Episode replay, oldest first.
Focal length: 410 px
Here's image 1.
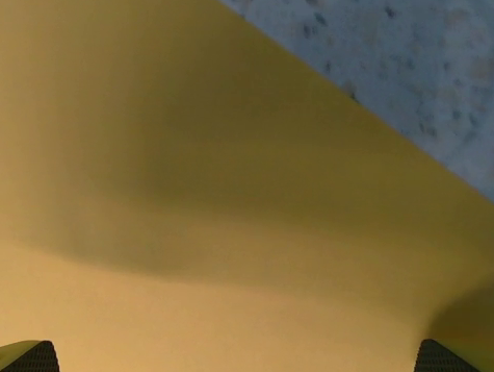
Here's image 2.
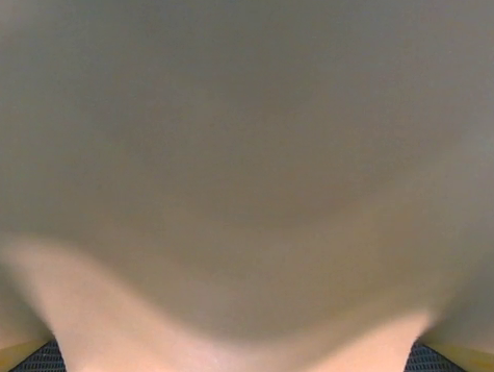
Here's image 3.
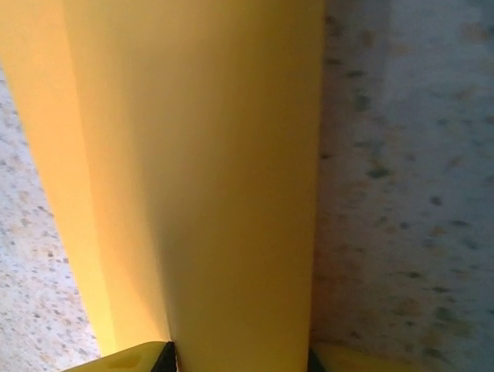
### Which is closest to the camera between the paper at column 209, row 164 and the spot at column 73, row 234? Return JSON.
{"value": "paper at column 209, row 164"}

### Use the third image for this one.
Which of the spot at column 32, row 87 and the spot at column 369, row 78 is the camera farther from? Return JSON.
{"value": "spot at column 32, row 87"}

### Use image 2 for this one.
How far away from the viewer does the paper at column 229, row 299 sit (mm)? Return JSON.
{"value_mm": 81}

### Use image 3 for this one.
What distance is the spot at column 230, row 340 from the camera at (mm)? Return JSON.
{"value_mm": 84}

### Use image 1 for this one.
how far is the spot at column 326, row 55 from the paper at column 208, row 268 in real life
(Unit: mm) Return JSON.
{"value_mm": 58}

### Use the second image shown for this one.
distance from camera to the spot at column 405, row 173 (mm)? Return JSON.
{"value_mm": 70}

